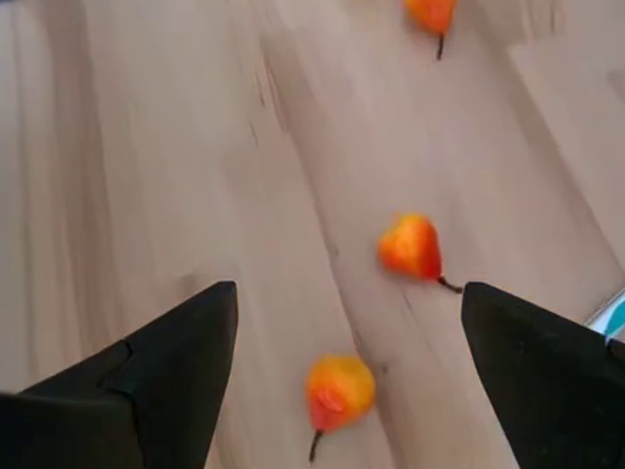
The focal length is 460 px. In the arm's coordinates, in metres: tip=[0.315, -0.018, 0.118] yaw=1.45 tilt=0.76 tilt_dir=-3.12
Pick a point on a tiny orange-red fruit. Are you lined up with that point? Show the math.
Tiny orange-red fruit: pixel (341, 379)
Spot straight below the gripper: (366, 362)
Gap right in the image: about -0.011 m
Gap up in the image: about -0.008 m
Image right, in the arm's axes = (cos(yaw), sin(yaw)) = (cos(1.45), sin(1.45)) = (0.121, 0.993)
Image up, in the arm's axes = (-sin(yaw), cos(yaw)) = (-0.993, 0.121)
Move = gap right * image right + gap up * image up = -0.011 * (0.121, 0.993) + (-0.008) * (-0.993, 0.121) = (0.007, -0.012) m
New position = tip + move = (0.315, -0.018) + (0.007, -0.012) = (0.322, -0.030) m
Length of the move = sqrt(0.007^2 + (-0.012)^2) = 0.014 m
Lined up (within 0.02 m)? 0.014 < 0.02, so yes
